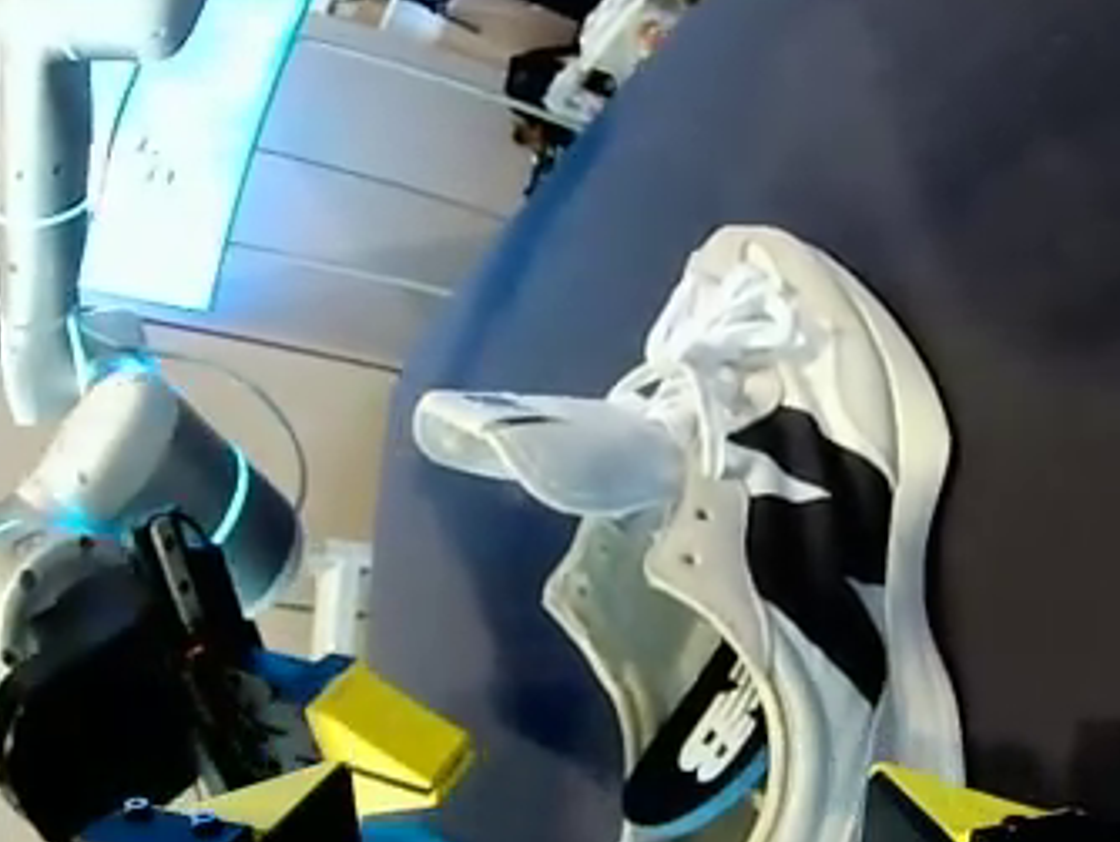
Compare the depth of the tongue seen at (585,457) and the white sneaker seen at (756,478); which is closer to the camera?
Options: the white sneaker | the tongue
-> the tongue
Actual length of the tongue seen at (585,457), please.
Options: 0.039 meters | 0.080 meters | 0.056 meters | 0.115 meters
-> 0.080 meters
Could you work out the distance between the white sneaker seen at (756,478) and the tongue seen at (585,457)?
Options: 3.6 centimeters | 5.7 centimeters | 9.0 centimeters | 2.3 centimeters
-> 5.7 centimeters
